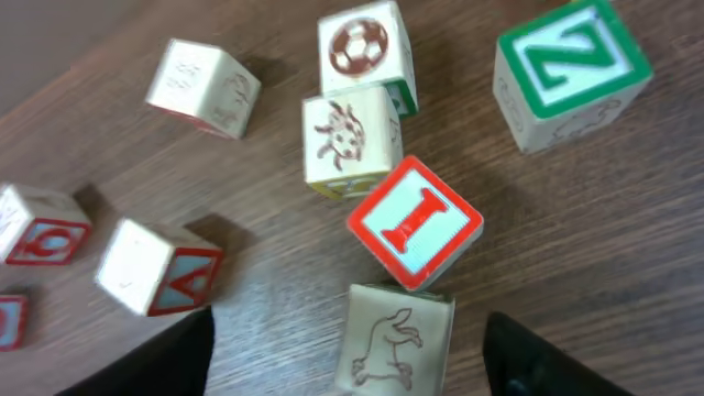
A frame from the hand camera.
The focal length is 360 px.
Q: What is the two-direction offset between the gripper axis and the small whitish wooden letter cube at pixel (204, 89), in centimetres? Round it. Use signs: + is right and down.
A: -6, -5
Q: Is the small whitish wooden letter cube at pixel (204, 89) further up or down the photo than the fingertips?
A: up
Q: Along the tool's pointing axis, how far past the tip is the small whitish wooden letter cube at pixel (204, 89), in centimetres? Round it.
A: 9
